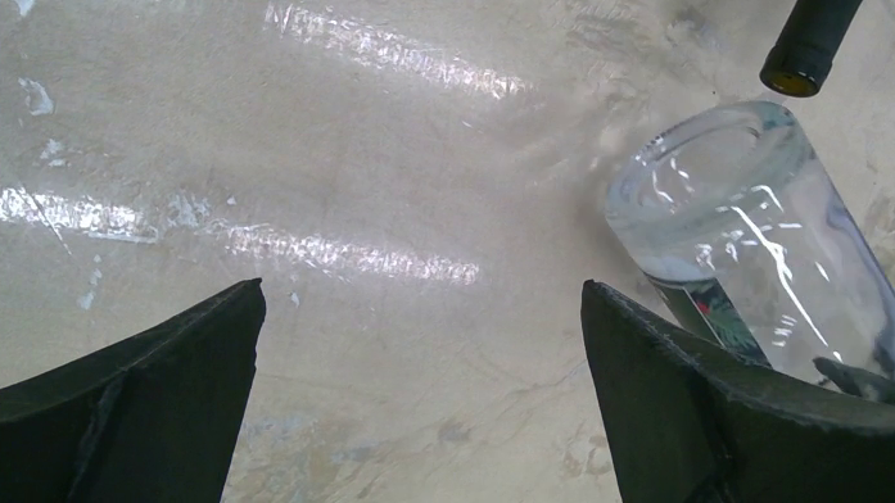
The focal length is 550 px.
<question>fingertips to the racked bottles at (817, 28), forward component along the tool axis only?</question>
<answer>Estimated 7 inches.</answer>
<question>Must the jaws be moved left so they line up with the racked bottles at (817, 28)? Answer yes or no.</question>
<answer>no</answer>
